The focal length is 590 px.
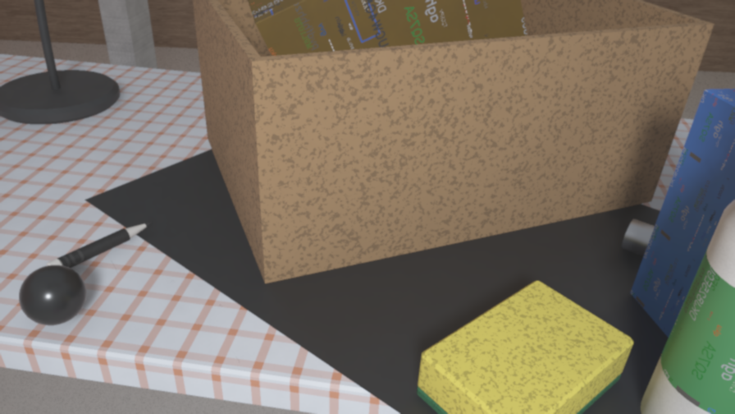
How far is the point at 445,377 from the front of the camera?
33.1 cm

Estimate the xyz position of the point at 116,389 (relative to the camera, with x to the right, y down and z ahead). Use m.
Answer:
(-0.622, 0.451, 1.460)

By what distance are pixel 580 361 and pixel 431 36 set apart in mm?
294

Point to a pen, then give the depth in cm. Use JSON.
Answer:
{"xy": [98, 246], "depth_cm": 45.6}

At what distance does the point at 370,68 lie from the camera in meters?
0.384

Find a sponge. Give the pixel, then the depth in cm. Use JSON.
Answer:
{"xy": [524, 359], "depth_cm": 34.2}

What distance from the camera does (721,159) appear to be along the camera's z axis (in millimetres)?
355

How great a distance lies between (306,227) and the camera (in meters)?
0.430

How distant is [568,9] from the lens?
623 mm

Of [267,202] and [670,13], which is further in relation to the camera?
[670,13]

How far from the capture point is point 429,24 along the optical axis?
49.8 centimetres

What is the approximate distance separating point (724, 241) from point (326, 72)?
23.9 centimetres

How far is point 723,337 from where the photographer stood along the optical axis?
0.949ft

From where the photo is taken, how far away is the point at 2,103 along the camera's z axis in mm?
656

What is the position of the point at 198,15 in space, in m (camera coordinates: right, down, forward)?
(-0.157, -0.177, 0.547)

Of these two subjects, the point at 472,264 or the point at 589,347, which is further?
the point at 472,264

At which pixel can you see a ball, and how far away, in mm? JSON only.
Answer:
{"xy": [52, 295], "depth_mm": 375}

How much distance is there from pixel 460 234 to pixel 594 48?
178 mm

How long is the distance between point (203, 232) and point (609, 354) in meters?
0.322

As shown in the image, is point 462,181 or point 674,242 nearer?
point 674,242
